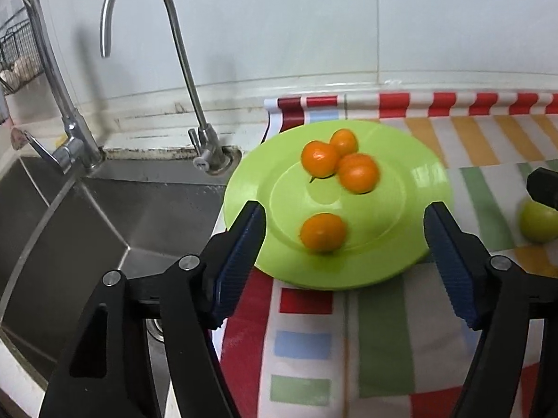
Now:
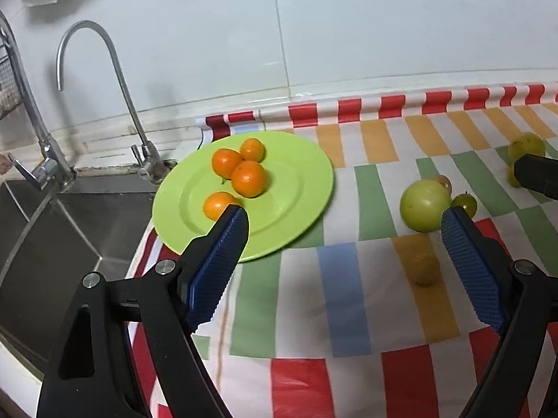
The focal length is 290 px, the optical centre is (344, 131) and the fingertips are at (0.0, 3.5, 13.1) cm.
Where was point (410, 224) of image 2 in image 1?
[530, 234]
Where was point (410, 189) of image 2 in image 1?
[527, 197]
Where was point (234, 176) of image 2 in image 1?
[341, 169]
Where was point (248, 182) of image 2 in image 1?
[359, 178]
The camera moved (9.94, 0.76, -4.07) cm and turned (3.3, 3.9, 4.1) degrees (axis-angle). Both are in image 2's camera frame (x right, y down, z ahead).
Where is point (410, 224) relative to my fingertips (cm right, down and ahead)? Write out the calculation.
Match in image 1: (530, 234)
Lens distortion: too large to triangulate
Depth: about 25.4 cm
Right of the camera: about 6.1 cm
Down from the camera: about 8.6 cm
From the fingertips = (right, down, depth) - fingertips = (6.1, 8.6, 25.4) - (0.0, 3.5, 13.1) = (6.1, 5.1, 12.3) cm
Between the fingers? no
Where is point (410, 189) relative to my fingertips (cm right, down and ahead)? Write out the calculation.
Match in image 1: (527, 197)
Lens distortion: too large to triangulate
Depth: about 25.9 cm
Right of the camera: about 6.1 cm
Down from the camera: about 5.3 cm
From the fingertips = (right, down, depth) - fingertips = (6.1, 5.3, 25.9) - (0.0, 3.5, 13.1) = (6.1, 1.8, 12.8) cm
Between the fingers? no
